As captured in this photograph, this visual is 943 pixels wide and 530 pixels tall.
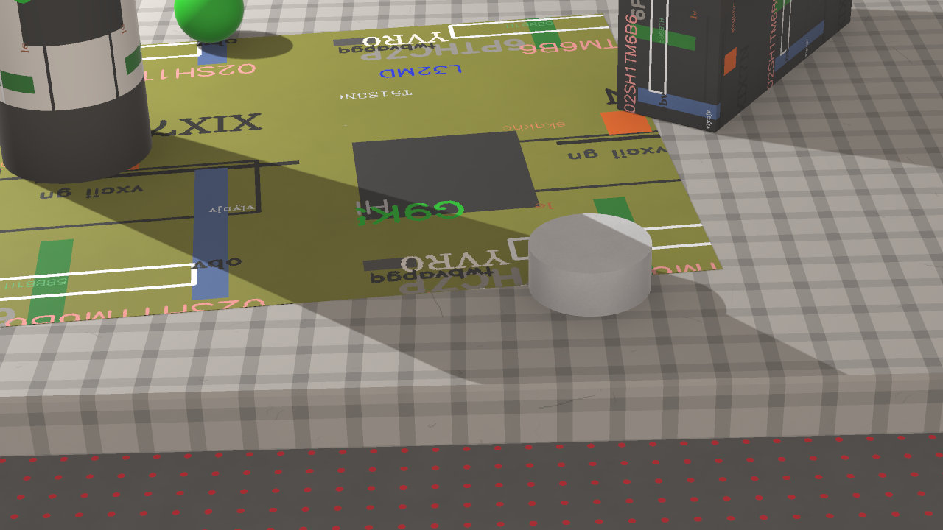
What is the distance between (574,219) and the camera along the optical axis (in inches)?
33.21

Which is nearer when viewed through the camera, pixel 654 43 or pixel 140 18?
pixel 654 43

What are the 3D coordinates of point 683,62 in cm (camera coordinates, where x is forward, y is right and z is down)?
(95.8, 10.8, -10.3)

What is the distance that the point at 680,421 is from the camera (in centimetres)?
77.7

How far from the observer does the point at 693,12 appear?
942 millimetres

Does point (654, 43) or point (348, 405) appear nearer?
point (348, 405)

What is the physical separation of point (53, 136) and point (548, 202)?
244 millimetres

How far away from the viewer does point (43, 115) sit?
91.7cm

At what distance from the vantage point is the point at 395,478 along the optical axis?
218.6cm

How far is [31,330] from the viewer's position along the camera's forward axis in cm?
81.5

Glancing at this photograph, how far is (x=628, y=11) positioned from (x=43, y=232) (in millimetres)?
314

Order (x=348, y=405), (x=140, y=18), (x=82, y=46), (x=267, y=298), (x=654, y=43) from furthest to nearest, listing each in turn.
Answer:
1. (x=140, y=18)
2. (x=654, y=43)
3. (x=82, y=46)
4. (x=267, y=298)
5. (x=348, y=405)

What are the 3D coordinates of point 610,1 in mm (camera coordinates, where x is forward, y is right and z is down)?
(1128, 83, -158)

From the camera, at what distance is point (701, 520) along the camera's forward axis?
2101 mm

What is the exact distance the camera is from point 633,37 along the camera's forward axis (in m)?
0.97

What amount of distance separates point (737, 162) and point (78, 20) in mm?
329

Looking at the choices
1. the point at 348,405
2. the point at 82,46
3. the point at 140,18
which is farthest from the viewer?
the point at 140,18

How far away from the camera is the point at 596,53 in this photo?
106.1cm

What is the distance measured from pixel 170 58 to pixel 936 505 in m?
1.31

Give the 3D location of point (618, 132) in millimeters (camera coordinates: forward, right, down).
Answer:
(971, 76, -69)

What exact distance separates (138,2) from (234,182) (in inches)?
10.23

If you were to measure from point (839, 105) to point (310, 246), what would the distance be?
304 mm
